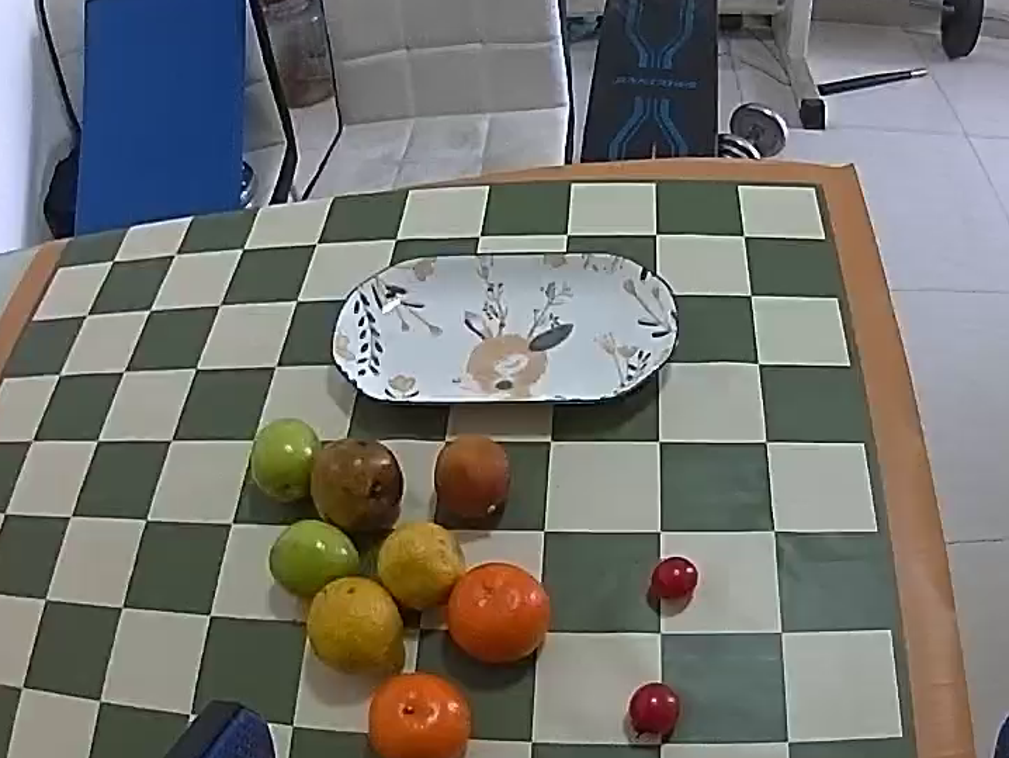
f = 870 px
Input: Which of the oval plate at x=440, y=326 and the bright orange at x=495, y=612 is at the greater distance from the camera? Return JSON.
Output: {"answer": "oval plate"}
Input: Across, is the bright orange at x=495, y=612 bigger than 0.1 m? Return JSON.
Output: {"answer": false}
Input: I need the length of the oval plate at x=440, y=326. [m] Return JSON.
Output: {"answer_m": 0.273}
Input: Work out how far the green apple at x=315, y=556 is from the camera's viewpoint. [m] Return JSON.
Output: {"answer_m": 0.538}
